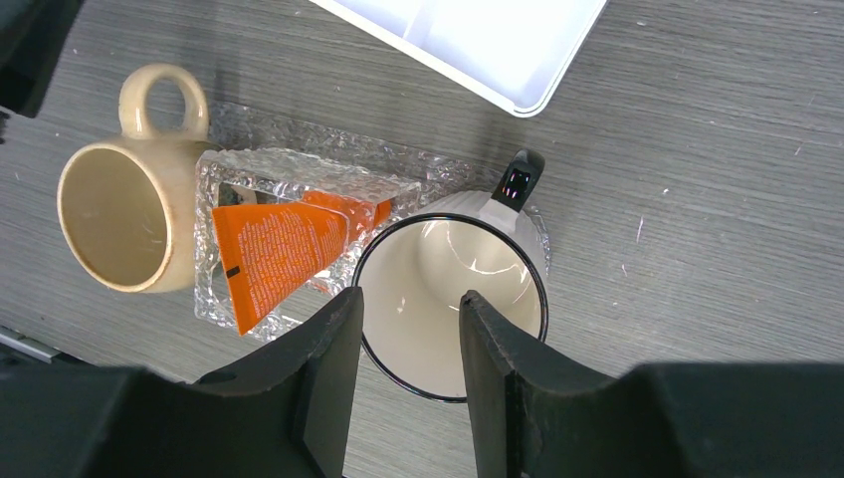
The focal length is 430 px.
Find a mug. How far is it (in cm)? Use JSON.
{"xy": [127, 181], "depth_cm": 27.5}
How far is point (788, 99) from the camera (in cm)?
21.7
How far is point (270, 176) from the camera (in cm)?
21.8
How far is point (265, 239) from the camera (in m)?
0.164
